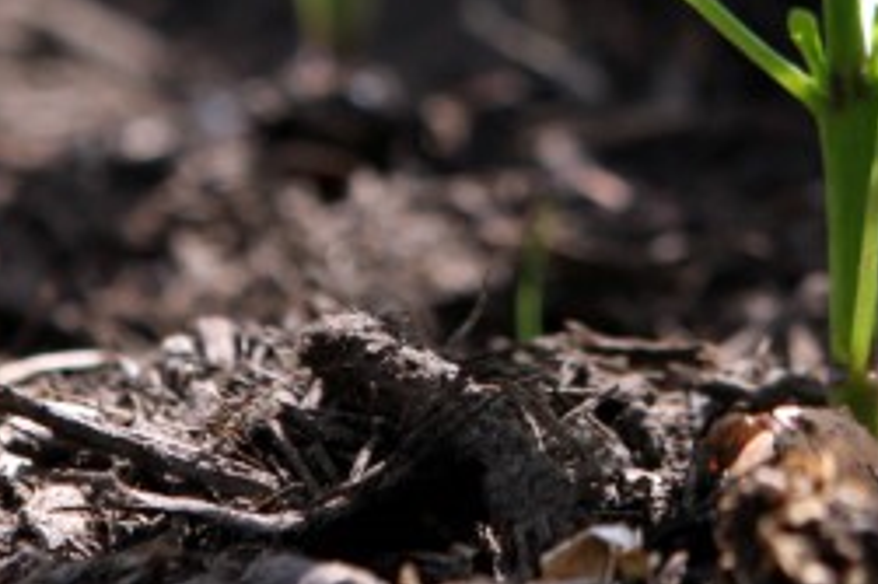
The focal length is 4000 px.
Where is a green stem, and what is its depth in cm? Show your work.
Position in the image: (858, 236)
Opposite edges: (855, 417), (869, 85)
Size in the image = √((869 − 855)² + (417 − 85)²) = 332 px
Physical size ≈ 2.8 cm
Distance from the camera = focal length × physical size ÷ size in the image = 4000 × 2.8 ÷ 332 = 33.7 cm
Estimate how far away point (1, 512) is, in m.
0.34
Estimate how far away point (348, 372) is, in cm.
34.9
